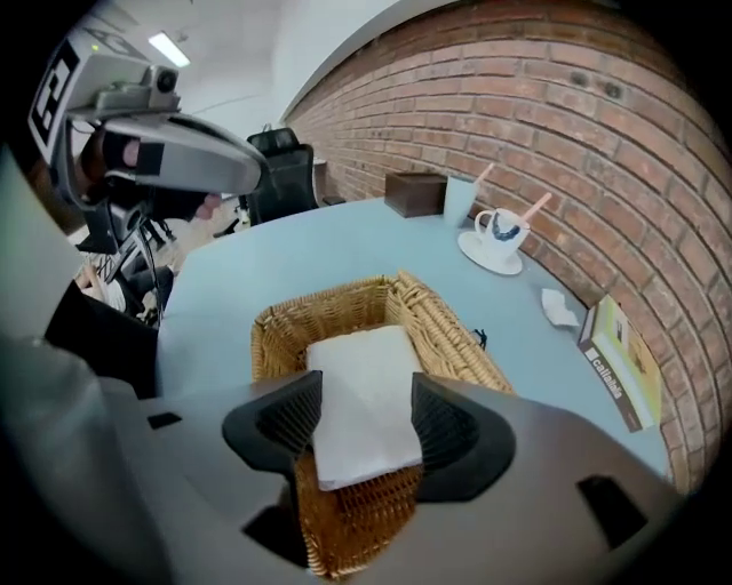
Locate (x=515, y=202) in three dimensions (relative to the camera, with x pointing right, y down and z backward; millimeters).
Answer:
(374, -222, -326)

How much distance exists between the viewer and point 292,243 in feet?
1.190

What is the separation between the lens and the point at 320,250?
0.340 m

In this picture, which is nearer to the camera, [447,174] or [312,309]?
[312,309]

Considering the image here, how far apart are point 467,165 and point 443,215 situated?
0.173 meters

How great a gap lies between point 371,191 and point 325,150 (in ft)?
2.907

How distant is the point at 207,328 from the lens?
0.716 feet

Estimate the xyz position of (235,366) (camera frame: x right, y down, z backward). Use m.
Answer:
(-0.172, 0.099, -0.184)

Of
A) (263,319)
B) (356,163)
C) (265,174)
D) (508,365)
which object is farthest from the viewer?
(356,163)

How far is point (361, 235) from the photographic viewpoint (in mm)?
377

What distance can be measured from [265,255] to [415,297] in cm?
33.6

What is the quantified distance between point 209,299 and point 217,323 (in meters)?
0.072

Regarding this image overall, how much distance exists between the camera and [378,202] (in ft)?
1.694

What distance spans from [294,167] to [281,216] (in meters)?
0.346

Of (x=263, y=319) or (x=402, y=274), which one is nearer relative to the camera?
(x=263, y=319)

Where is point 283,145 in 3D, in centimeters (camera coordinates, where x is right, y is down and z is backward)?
(-54.9, -96.3, -87.6)

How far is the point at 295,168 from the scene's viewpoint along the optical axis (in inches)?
37.99

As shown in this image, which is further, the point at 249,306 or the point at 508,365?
the point at 249,306

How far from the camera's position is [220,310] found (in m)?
0.243

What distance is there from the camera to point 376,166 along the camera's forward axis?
2.537 feet

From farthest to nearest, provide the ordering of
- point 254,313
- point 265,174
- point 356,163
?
1. point 356,163
2. point 254,313
3. point 265,174

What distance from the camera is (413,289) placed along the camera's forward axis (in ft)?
0.451

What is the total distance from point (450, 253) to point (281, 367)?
34.8cm
